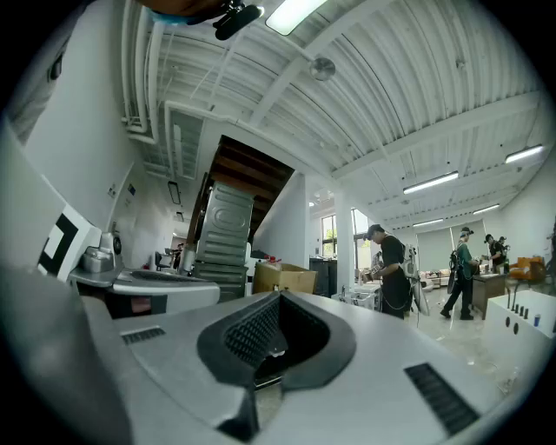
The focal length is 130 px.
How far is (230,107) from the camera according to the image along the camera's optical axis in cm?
119.2

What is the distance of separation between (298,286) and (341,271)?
1183mm

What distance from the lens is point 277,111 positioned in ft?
4.30

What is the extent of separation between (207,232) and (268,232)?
158.3 cm

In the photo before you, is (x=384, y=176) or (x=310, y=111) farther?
(x=384, y=176)

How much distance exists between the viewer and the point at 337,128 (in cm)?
144.5

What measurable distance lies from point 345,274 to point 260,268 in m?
1.47

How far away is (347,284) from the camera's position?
6.349 feet

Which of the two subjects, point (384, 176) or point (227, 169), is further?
point (384, 176)

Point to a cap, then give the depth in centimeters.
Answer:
(375,229), 146.0 centimeters

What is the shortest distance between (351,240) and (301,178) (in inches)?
55.65

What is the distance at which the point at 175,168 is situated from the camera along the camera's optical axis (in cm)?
193.6

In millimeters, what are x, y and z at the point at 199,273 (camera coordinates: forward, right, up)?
(1035, -719, -421)

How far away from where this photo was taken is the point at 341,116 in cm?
128.1

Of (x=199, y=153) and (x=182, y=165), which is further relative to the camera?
(x=182, y=165)

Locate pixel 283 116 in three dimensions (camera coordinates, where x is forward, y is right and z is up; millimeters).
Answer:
(1369, 51, 1392)

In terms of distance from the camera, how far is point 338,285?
6.785ft

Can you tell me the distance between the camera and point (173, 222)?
3606 millimetres
